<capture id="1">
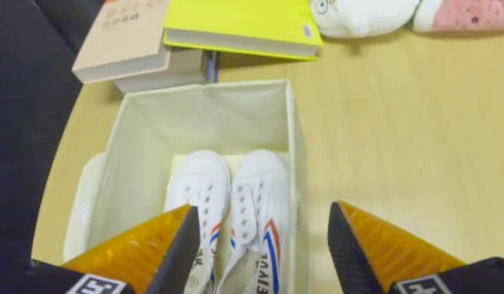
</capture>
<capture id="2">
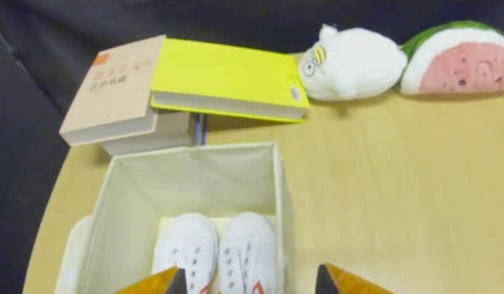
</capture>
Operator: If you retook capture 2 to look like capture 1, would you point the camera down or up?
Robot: down
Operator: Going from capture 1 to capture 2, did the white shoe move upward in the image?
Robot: no
